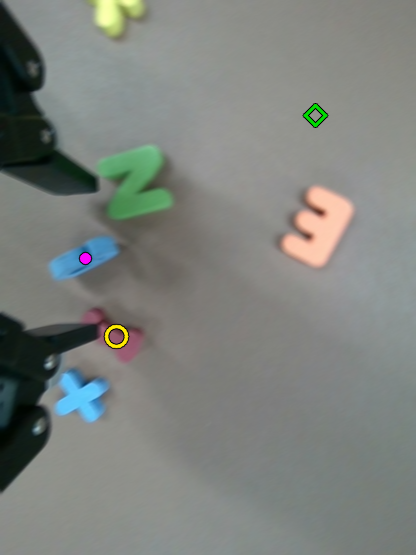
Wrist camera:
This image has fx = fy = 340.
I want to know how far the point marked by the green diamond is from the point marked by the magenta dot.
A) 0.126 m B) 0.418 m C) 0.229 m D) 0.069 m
A

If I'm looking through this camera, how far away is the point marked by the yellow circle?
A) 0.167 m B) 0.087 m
A

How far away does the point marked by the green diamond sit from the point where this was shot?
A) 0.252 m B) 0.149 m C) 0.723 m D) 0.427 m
B

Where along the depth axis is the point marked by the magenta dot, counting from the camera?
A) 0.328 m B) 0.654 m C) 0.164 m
C

